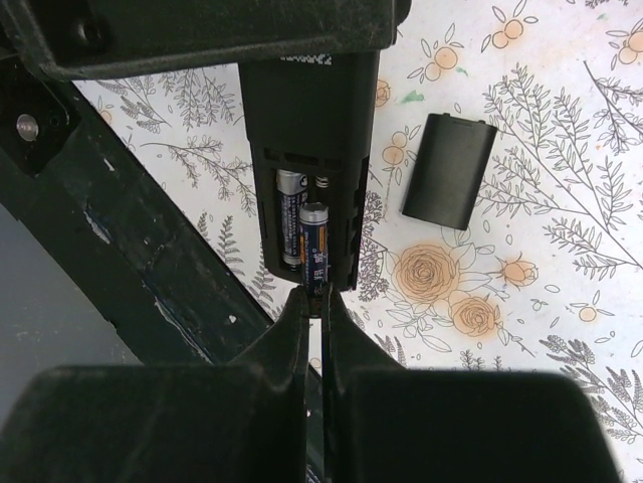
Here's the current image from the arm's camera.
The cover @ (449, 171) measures 3.9 cm across.
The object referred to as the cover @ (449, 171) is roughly 6.1 cm long.
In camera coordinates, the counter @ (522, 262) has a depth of 23.7 cm.
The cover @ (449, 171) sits 22.9 cm from the camera.
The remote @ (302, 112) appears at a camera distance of 11.0 cm.
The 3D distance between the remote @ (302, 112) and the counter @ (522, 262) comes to 18.5 cm.
